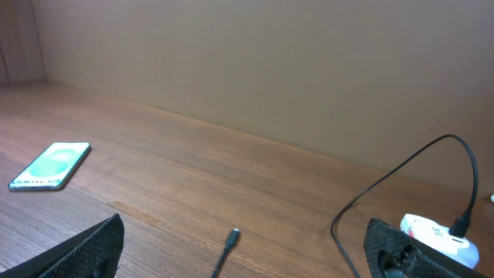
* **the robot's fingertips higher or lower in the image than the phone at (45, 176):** lower
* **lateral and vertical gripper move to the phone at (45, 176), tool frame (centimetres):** left by 32 / down by 14
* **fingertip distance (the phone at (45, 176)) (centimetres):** 43
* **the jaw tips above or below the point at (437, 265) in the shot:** above
